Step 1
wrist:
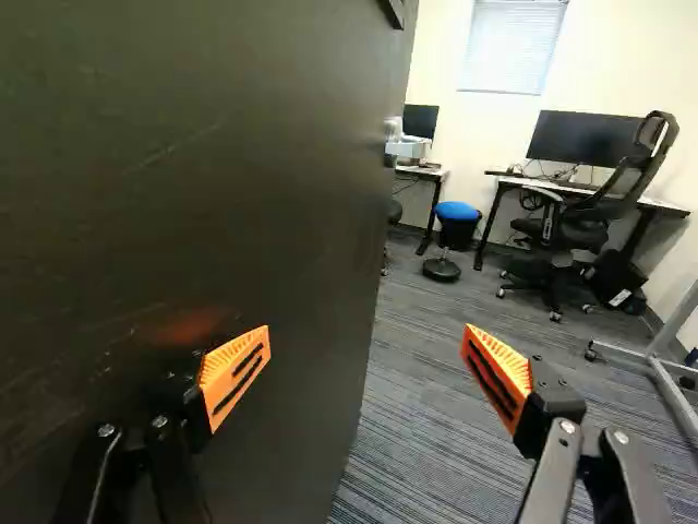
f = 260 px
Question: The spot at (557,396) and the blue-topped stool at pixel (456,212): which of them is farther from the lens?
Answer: the blue-topped stool at pixel (456,212)

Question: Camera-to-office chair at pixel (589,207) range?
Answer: 1.51 m

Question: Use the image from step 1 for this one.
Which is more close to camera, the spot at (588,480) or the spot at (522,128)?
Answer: the spot at (588,480)

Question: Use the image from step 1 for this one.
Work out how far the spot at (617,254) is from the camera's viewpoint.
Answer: 2.15 m

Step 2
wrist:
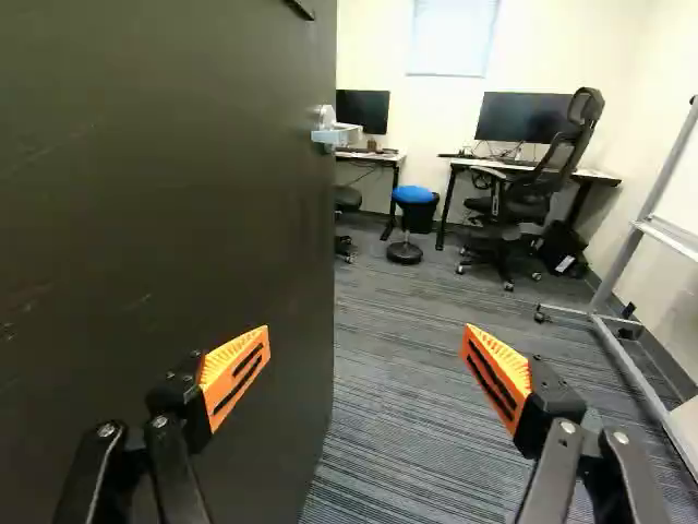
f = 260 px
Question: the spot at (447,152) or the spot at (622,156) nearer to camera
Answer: the spot at (622,156)

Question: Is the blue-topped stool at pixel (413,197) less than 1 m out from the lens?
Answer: no

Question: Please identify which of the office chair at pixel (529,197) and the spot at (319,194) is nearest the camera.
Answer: the spot at (319,194)

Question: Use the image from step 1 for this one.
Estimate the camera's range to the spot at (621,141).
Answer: 1.83 m

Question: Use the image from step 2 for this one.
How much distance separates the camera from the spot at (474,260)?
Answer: 2.23 m

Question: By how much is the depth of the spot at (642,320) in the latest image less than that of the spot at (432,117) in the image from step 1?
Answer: 0.85 m

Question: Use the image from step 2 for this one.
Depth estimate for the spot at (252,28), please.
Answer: 0.26 m

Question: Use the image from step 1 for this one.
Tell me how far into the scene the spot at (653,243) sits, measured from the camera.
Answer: 1.94 m

